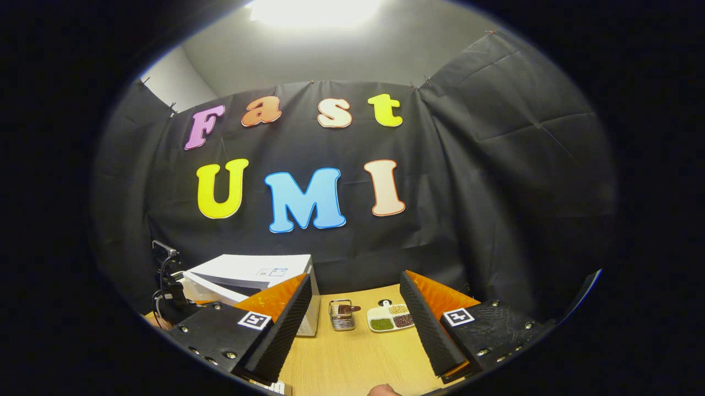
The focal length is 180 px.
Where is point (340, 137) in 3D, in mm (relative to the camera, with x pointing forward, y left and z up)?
(840, 74, 369)

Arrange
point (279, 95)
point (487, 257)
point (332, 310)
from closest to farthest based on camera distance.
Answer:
point (332, 310), point (487, 257), point (279, 95)

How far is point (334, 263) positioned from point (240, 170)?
26.28 inches

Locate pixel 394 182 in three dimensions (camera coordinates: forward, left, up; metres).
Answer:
(0.859, -0.195, 0.107)

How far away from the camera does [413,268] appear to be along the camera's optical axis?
2.642ft

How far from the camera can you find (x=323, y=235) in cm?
76.0

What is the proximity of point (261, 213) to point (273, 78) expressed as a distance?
1.645m

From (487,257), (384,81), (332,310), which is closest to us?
(332,310)

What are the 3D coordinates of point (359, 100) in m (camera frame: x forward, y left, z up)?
(0.901, -0.028, 0.693)

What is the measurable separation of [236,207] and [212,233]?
0.207 metres

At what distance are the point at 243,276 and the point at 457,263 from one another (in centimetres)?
100.1

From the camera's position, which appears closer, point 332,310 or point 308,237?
point 332,310

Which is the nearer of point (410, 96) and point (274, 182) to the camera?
point (274, 182)

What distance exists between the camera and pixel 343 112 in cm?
86.5

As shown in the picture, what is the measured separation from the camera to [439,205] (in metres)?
0.857

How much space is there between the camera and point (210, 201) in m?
0.659

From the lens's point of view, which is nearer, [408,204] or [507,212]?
[507,212]

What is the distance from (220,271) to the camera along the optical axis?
0.400 metres

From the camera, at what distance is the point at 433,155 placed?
0.881 metres

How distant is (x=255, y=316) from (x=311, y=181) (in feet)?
2.471

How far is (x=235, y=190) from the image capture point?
0.696 m

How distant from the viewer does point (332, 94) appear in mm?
874

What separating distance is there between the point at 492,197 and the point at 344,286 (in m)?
0.826
